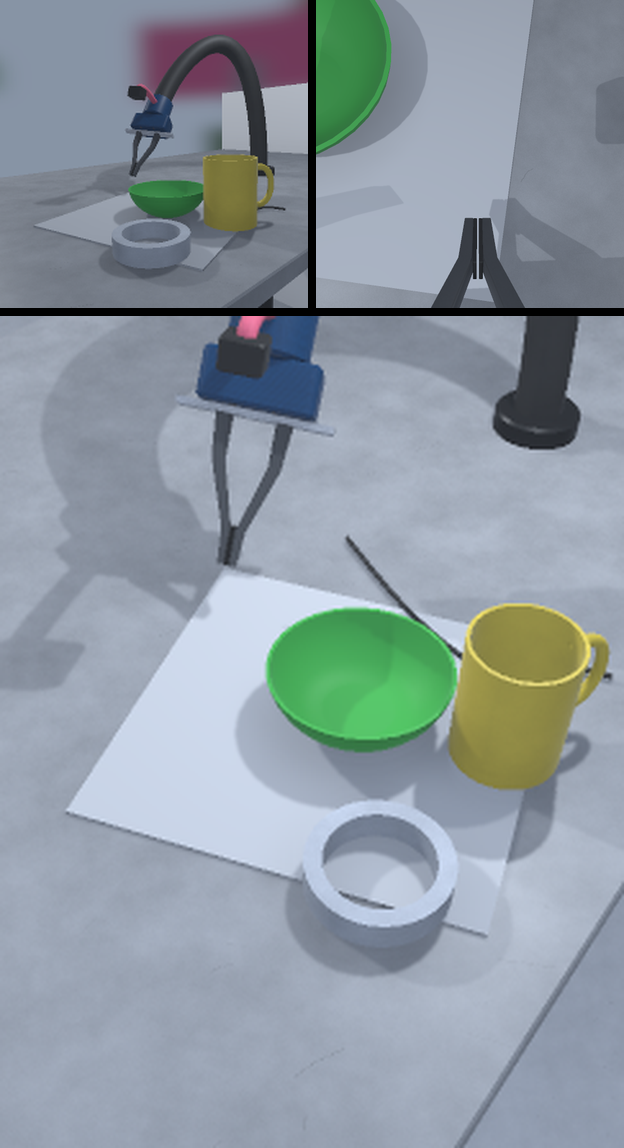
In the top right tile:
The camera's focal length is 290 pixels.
- How far is the spot at pixel (330, 165) to the bowl at (325, 72)? (in centimetres)
= 7.2
- what is distance between the spot at pixel (607, 225) and the spot at pixel (317, 263)
(in centimetres)
= 21.2
- Figure out whether the spot at pixel (423, 214) or the spot at pixel (619, 47) is nearer the camera.
= spot at pixel (423, 214)
- Is the spot at pixel (330, 165) more distant from the camera than 10 centimeters?
= Yes
- Figure out whether the spot at pixel (317, 263) or the spot at pixel (482, 86) is nearer the camera.
= spot at pixel (317, 263)
- Tell me if the bowl at (325, 72) is nearer to the camera than 40 centimeters.
= Yes
- What's the distance from my viewpoint to the spot at pixel (396, 151)? (in centimetres)
= 21.8
